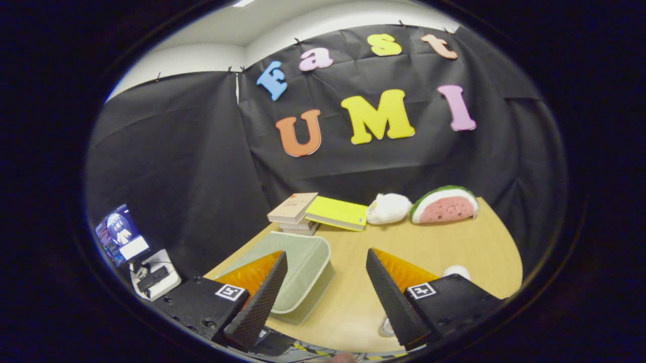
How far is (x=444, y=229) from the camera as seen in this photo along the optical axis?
0.475m

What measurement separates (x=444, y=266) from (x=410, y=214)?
32.3 centimetres

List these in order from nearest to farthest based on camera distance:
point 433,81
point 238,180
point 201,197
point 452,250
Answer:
point 452,250, point 433,81, point 201,197, point 238,180

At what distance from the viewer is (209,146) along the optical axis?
2.862 ft

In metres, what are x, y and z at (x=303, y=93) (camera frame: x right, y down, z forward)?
(-0.152, -0.654, 0.838)

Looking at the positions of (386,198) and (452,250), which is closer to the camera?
(452,250)

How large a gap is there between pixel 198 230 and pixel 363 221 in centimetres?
100.7

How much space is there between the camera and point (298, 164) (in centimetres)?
101.8

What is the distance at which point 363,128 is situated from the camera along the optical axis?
2.617 feet

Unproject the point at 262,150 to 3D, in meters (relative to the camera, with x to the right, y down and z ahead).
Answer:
(-0.469, -0.286, 1.083)

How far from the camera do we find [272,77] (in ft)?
2.793

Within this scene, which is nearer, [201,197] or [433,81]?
[433,81]

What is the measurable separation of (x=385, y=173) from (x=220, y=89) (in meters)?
1.441

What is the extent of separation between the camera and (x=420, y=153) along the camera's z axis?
0.724 m

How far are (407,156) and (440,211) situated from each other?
378 millimetres

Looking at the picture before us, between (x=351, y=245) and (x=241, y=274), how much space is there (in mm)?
524

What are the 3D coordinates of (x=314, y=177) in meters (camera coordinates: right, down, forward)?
(-0.081, -0.059, 1.005)

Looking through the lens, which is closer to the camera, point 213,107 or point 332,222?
point 332,222

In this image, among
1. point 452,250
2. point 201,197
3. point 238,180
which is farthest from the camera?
point 238,180

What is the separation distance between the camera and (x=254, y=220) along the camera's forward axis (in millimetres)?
1107

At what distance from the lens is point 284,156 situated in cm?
103.6

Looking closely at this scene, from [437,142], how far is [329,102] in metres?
0.640

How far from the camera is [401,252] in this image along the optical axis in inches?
17.61
